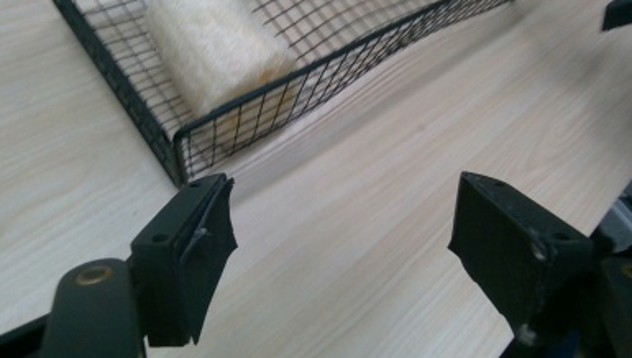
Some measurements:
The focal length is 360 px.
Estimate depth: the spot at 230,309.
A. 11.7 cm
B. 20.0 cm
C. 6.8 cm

B.

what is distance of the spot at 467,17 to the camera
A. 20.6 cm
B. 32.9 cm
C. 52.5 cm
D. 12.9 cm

B.

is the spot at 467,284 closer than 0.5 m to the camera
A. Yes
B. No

A.

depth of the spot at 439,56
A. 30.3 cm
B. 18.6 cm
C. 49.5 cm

A.

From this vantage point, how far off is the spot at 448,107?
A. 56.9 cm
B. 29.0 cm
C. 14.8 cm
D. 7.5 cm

B.

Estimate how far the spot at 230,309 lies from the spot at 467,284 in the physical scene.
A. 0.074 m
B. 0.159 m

B.

